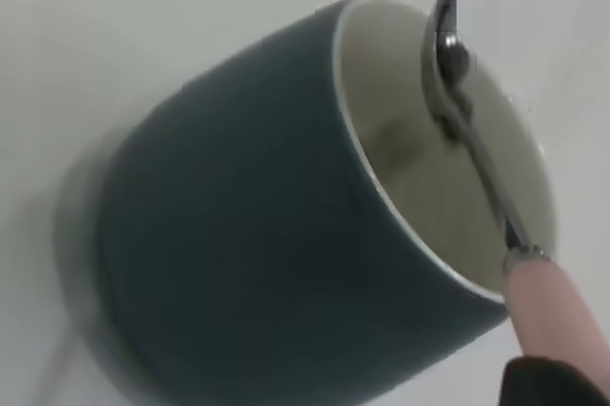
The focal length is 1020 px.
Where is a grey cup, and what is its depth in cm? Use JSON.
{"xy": [260, 258], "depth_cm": 21.8}
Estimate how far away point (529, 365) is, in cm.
11.8
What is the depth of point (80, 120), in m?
0.282
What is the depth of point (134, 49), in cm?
31.1
